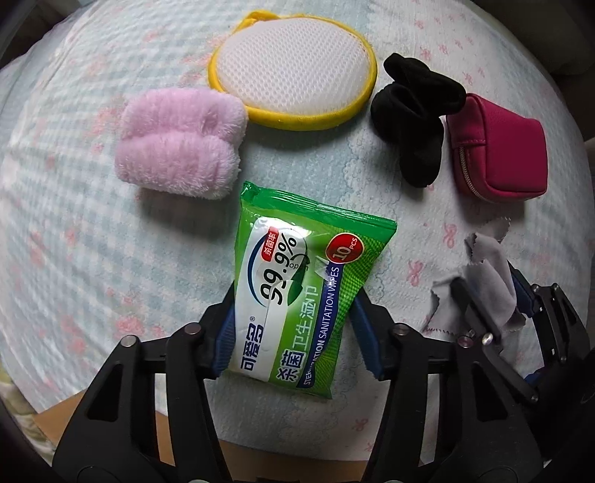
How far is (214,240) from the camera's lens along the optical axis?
4.54 inches

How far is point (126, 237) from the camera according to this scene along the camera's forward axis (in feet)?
0.375

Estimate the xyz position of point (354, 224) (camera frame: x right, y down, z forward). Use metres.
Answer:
(0.023, -0.002, 0.092)

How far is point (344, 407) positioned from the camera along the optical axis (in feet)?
0.364

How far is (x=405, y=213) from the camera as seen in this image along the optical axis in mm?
116

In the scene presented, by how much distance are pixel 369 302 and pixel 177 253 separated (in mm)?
102

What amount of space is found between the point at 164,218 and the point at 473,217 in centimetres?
19.0

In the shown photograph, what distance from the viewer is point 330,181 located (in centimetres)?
11.7

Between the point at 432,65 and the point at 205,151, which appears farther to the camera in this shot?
the point at 432,65

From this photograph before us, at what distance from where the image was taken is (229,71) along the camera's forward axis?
0.101m

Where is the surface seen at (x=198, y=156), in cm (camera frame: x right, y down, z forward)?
(-3.8, -2.8, 8.1)

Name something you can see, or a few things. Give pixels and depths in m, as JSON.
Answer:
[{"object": "pink fluffy towel roll", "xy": [178, 149], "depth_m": 0.077}, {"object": "black scrunchie", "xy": [416, 119], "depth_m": 0.091}]

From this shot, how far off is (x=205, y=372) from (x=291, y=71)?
14.2 cm

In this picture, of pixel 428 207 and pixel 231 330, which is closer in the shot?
pixel 231 330

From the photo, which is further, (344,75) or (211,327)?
(344,75)

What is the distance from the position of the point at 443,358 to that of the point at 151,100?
155mm

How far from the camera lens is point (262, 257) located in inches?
3.47

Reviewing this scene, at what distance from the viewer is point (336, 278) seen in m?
0.092
